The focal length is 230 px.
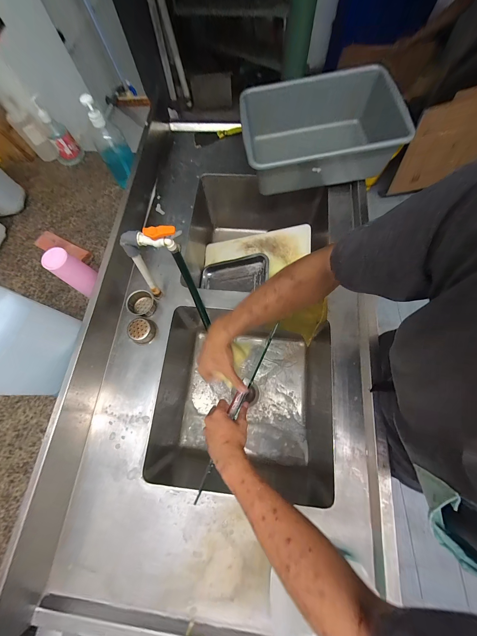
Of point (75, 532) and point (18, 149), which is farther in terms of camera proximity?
point (18, 149)

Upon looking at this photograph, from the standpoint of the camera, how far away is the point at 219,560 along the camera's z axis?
0.506 metres

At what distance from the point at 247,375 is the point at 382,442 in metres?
0.491

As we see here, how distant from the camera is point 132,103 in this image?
143.0cm

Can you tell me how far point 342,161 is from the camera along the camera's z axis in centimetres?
65.9

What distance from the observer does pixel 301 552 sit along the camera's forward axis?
0.295 meters

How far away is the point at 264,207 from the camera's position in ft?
3.154

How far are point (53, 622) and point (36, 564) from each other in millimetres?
117

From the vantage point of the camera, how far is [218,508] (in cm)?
52.8

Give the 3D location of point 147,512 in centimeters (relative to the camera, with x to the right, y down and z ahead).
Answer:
(-20.9, 44.7, 52.9)

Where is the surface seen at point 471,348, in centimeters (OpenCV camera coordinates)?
(20.3, 2.6, 20.1)

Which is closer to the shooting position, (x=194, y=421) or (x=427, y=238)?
(x=427, y=238)

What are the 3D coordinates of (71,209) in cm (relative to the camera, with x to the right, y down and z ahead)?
(-57.5, -37.3, 79.3)

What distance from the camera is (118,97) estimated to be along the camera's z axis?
1.428m

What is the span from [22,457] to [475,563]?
830 millimetres

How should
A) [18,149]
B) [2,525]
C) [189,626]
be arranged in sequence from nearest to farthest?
[189,626] → [2,525] → [18,149]

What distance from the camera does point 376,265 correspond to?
0.290 m

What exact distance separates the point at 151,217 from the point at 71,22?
4.092 feet

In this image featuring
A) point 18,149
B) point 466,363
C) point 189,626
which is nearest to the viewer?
point 466,363

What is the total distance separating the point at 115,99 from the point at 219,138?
3.535 ft

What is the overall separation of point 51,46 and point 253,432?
159.3cm

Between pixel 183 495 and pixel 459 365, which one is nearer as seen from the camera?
pixel 459 365

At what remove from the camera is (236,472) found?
14.86 inches
